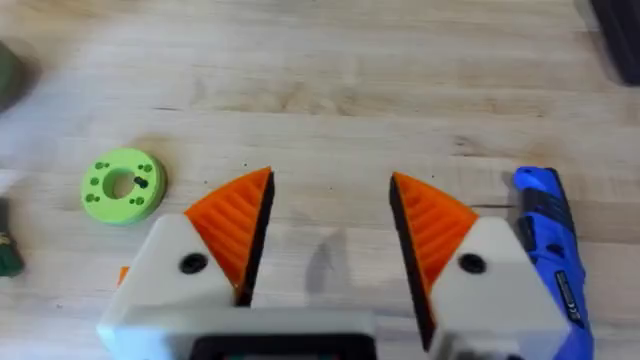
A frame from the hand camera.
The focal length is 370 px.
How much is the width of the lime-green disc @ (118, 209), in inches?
Approximately 3.5 in.

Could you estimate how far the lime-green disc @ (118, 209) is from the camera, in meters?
The camera is 0.401 m from the lime-green disc @ (118, 209).

